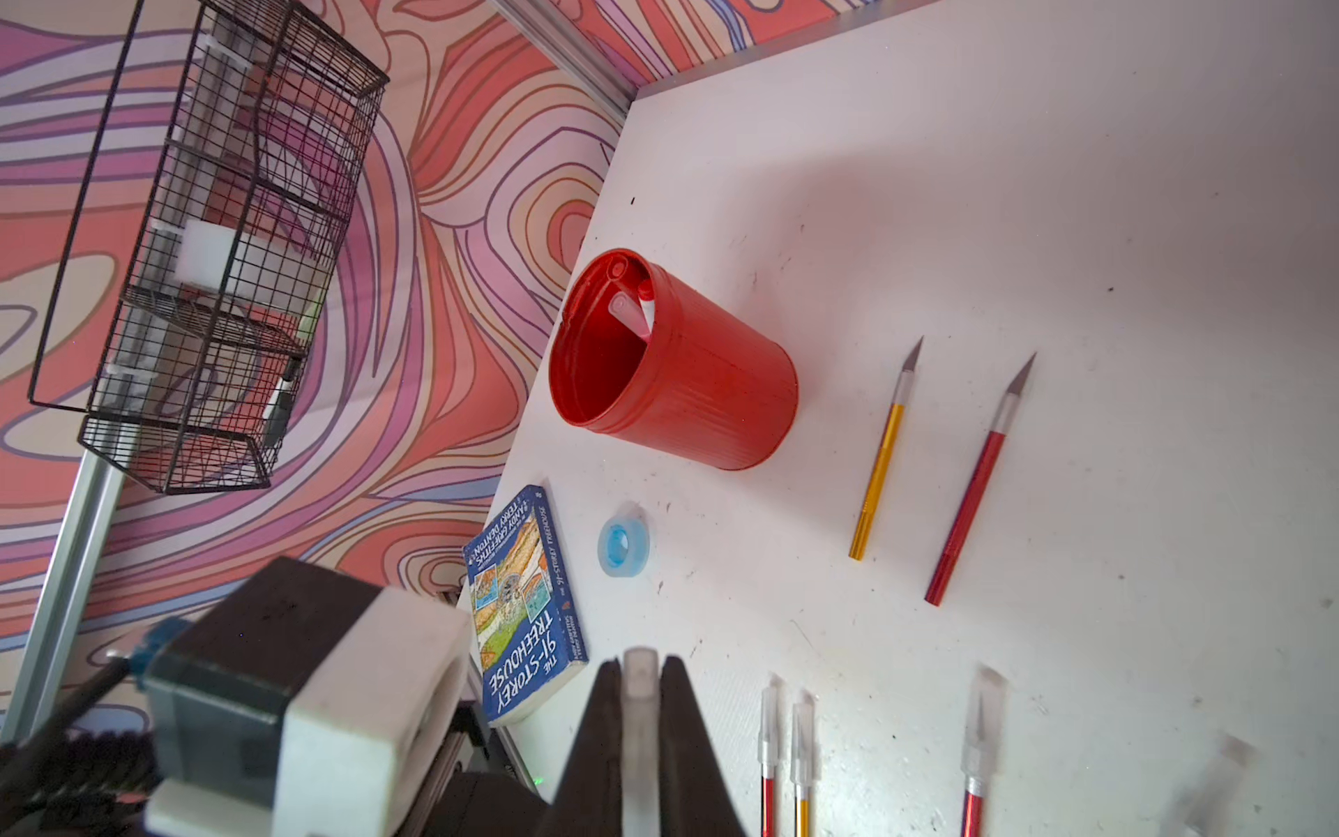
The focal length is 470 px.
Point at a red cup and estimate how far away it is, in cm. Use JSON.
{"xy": [694, 393], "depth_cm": 27.9}
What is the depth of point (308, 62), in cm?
43.3
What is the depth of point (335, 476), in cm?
58.0
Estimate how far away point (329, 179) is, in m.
0.479
